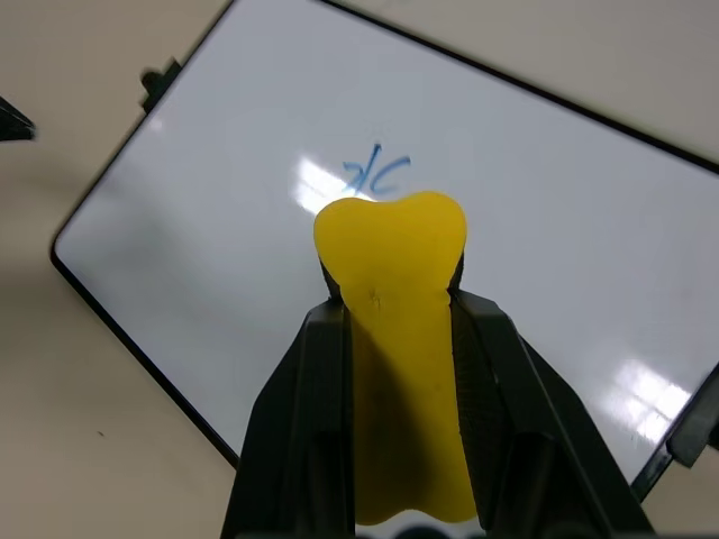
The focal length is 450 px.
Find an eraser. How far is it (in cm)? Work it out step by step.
Position in the image: (392, 292)
Opposite edges: (389, 201), (400, 512)
Size in pixels = √((400 − 389)² + (512 − 201)²) = 311 px
Actual size ≈ 6.4 cm
Distance = focal length × actual size / size in pixels = 450 × 6.4 / 311 = 9.3 cm
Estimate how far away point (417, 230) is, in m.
0.097
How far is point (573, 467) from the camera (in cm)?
5.8
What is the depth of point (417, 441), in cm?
8.9
